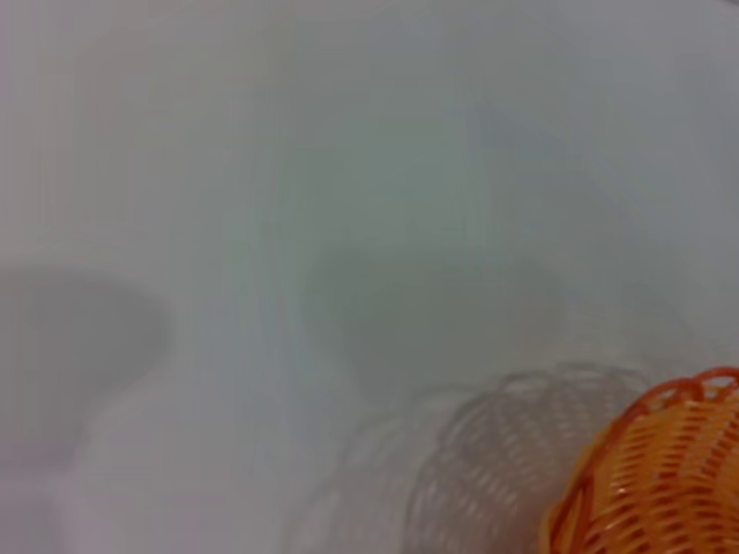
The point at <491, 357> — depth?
approximately 25 cm
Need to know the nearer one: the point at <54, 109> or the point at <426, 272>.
the point at <54, 109>
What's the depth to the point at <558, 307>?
approximately 28 cm
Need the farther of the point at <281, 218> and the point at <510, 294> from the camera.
the point at <510, 294>
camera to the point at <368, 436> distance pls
approximately 21 cm
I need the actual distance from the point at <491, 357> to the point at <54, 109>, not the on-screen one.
approximately 16 cm
